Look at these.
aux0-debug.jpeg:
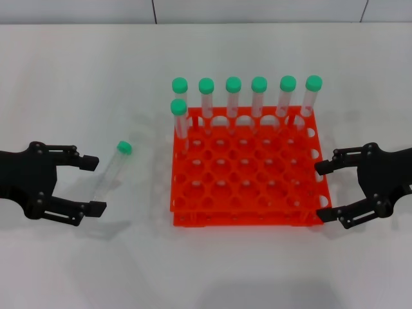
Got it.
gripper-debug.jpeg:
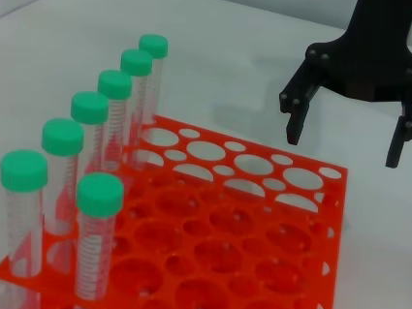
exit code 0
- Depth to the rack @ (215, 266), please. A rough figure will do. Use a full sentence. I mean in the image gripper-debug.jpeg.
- The camera's distance to the rack @ (215, 266) comes out to 13 inches.
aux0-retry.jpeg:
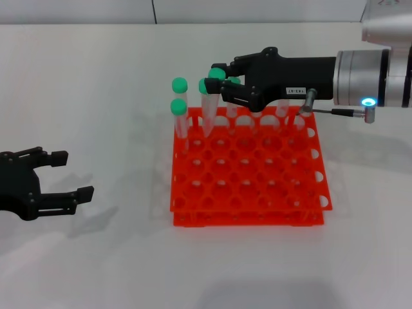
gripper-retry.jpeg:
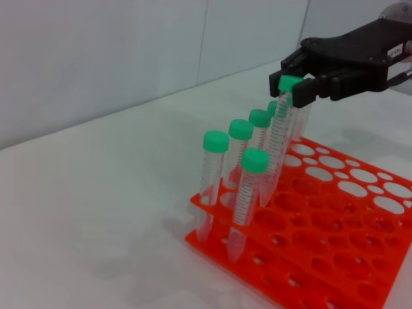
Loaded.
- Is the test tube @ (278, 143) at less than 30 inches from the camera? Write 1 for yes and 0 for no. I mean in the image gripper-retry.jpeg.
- 1
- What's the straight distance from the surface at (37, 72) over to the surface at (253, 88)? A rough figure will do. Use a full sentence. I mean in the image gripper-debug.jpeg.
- The surface at (253, 88) lies at a distance from the surface at (37, 72) of about 9 inches.
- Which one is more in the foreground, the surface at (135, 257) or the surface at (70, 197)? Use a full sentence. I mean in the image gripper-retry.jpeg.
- Measured from the camera, the closer of the surface at (135, 257) and the surface at (70, 197) is the surface at (135, 257).
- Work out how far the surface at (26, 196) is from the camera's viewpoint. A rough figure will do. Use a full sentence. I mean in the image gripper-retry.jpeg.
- Relative to the camera, the surface at (26, 196) sits at a depth of 16 inches.
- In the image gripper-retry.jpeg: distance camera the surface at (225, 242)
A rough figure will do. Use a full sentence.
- The camera sees the surface at (225, 242) at a depth of 15 inches.
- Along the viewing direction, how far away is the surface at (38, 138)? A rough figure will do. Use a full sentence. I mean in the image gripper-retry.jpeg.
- The surface at (38, 138) is at a depth of 20 inches.
